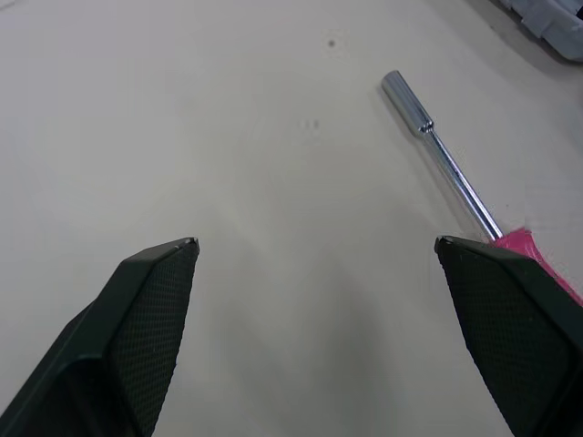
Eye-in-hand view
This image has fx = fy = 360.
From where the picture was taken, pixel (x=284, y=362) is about 129 millimetres away.
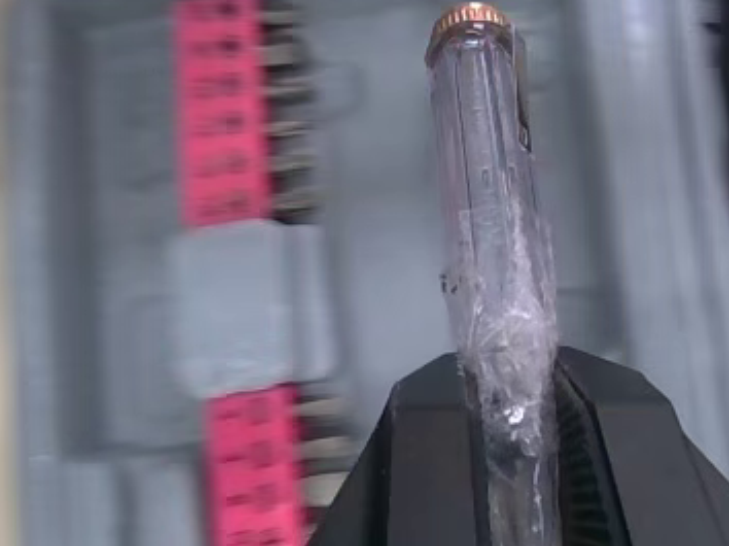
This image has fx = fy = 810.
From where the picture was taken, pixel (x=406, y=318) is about 154 millimetres away.
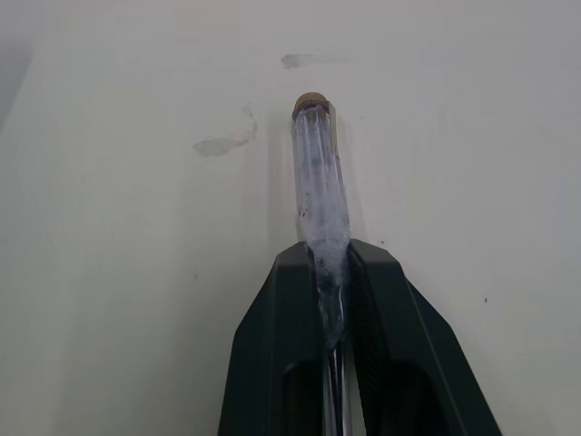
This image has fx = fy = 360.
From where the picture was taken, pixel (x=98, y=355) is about 85 millimetres away.
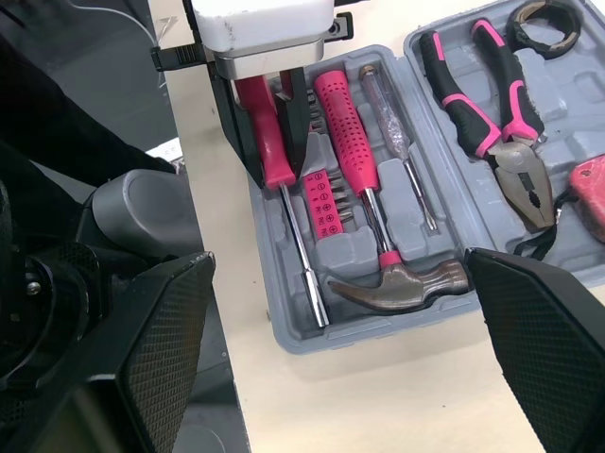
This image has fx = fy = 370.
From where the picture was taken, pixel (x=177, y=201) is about 414 millimetres away.
